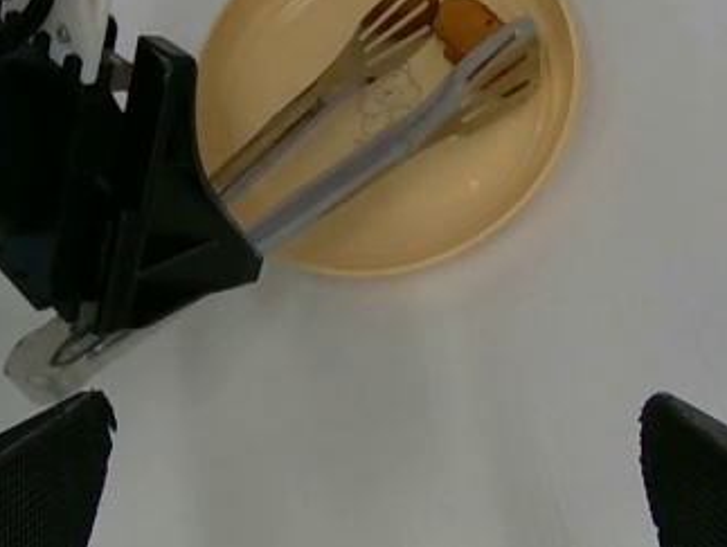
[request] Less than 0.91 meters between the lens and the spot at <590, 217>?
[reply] yes
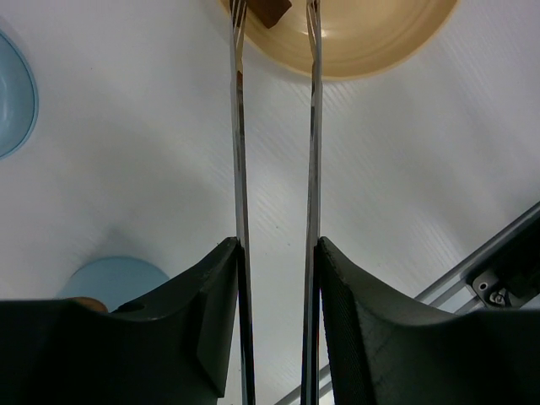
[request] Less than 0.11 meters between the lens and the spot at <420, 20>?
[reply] no
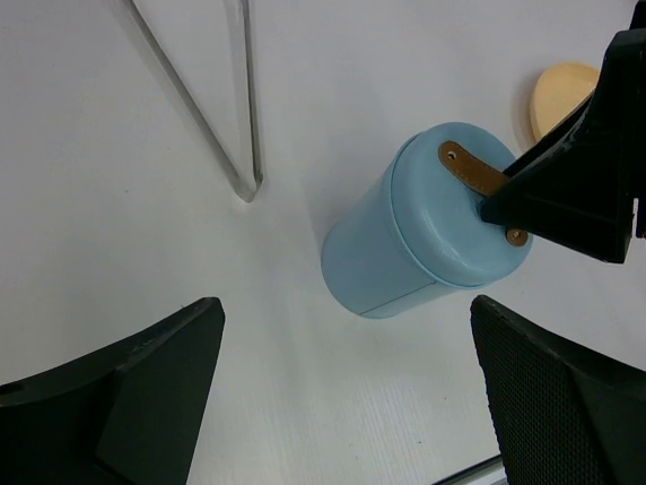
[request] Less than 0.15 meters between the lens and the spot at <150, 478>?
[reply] yes
